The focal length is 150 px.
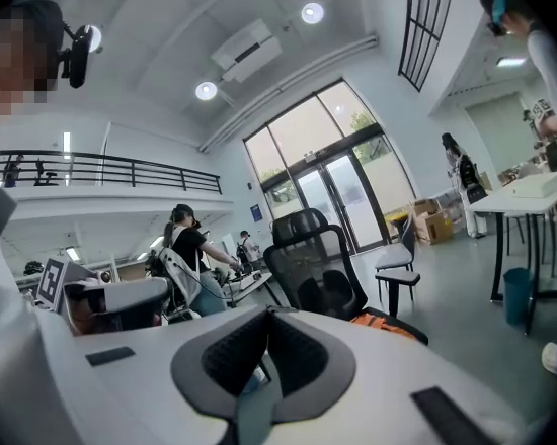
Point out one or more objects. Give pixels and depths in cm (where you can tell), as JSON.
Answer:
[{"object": "chair", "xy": [315, 263], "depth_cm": 91.3}, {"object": "bag", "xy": [383, 325]}]

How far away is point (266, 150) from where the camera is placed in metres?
4.50

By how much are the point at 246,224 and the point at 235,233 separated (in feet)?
1.68

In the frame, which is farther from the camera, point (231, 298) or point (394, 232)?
point (394, 232)

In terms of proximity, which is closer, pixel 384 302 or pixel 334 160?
pixel 384 302

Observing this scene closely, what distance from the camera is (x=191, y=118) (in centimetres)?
427.4

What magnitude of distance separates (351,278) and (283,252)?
452 mm

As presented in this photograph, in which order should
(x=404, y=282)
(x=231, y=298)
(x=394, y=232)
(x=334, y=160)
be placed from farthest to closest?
1. (x=334, y=160)
2. (x=394, y=232)
3. (x=231, y=298)
4. (x=404, y=282)

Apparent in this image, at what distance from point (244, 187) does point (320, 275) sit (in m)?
4.08

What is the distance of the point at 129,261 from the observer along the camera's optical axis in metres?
4.65

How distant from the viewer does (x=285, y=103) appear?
3972mm

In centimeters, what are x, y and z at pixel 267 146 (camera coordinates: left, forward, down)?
(30.6, 449.1, -237.3)

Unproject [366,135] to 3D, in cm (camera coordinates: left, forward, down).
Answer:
(-218.3, 328.5, -216.9)

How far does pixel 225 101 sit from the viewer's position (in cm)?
418.7

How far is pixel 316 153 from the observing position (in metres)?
3.83

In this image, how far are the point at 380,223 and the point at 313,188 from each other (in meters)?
1.86

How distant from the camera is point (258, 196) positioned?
4315 millimetres

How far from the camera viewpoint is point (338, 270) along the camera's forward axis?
2.891 feet
